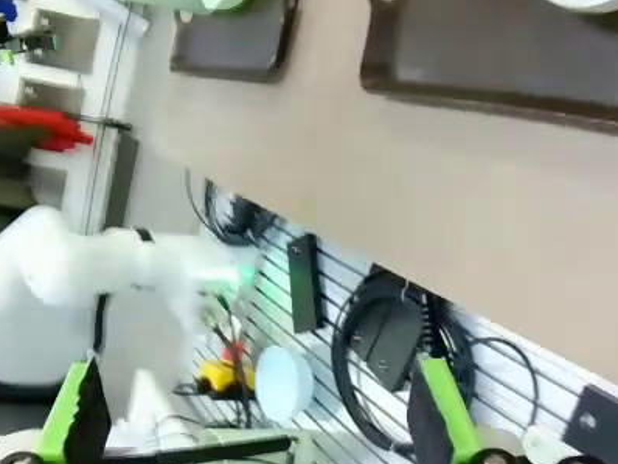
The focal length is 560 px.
### Need depth of the point at x=52, y=357 from the camera. Report lengths in metres. Roughly is fine. Tell me briefly.
Looks like 4.3m.

### Need depth of the point at x=527, y=308 from the camera. Report lengths in metres. Roughly is fine. Tell me briefly.
Looks like 0.4m.

### Need depth of the point at x=269, y=455 from the camera. Report lengths in metres. Roughly is fine. Tell me briefly.
Looks like 0.8m.

### Need depth of the point at x=100, y=115 from the camera. Report lengths in metres. Roughly is fine. Tell me briefly.
Looks like 4.1m.

### Need depth of the point at x=283, y=233 from the camera. Report lengths in metres. Roughly is fine. Tell me briefly.
Looks like 1.0m.

